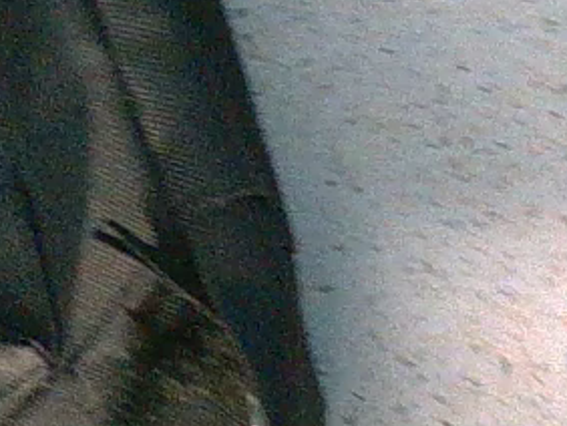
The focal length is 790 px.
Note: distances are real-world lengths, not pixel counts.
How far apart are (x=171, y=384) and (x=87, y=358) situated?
2.2 centimetres

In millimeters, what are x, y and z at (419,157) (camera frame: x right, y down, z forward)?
(40, -16, 234)

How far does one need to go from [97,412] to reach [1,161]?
6.4 cm

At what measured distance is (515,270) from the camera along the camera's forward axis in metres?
0.217

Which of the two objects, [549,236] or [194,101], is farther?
[549,236]

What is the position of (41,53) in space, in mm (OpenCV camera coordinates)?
(-55, -36, 187)

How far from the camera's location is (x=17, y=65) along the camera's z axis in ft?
0.626

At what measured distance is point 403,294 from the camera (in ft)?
0.741

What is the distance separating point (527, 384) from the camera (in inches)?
8.23

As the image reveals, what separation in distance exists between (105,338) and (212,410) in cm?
3.0

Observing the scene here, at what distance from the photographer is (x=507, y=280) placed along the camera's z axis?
0.217 m

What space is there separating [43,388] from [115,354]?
0.022m

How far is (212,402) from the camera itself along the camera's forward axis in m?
0.172

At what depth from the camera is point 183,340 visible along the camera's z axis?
0.567ft

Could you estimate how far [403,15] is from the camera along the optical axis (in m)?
0.246

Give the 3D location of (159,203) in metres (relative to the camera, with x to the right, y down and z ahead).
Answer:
(-0.026, -0.002, 0.172)

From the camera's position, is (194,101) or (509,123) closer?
(194,101)

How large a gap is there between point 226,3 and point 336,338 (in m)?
0.117

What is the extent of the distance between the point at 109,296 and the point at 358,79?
0.109 metres

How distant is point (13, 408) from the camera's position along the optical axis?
0.188 meters
